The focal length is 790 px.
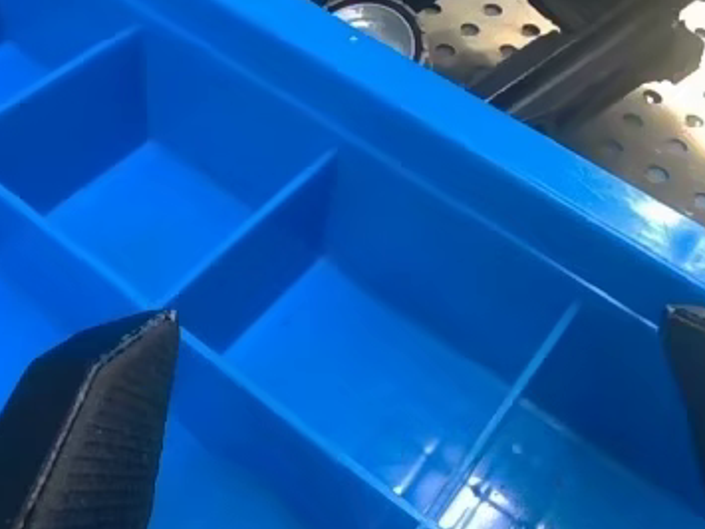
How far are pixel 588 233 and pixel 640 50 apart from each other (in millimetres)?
79

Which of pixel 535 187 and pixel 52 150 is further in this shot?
pixel 52 150

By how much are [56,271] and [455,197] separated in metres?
0.08

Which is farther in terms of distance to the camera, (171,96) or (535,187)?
(171,96)

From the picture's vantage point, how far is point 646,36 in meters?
0.19

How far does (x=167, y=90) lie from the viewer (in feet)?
0.59

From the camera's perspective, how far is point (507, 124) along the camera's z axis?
141mm

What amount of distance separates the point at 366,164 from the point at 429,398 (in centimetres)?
5.1

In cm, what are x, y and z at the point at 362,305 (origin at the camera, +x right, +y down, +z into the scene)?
(0.2, 0.9, 17.5)

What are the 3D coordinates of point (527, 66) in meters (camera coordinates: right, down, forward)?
(0.041, -0.046, 0.181)

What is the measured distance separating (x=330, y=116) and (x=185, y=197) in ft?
0.17

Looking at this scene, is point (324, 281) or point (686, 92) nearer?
point (324, 281)

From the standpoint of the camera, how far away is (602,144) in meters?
0.24

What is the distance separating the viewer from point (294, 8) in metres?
0.15

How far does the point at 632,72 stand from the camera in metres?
0.19

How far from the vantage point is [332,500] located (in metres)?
0.13

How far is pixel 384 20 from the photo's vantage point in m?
0.20

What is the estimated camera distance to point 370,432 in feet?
0.52

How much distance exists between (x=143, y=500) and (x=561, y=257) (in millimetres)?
83

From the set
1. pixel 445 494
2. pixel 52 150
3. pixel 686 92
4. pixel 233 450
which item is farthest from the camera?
pixel 686 92

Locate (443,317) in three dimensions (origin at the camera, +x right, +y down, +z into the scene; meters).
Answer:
(0.019, 0.011, 0.166)

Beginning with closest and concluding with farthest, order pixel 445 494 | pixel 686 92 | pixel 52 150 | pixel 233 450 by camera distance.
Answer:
1. pixel 445 494
2. pixel 233 450
3. pixel 52 150
4. pixel 686 92

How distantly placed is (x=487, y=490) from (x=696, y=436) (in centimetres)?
6.8
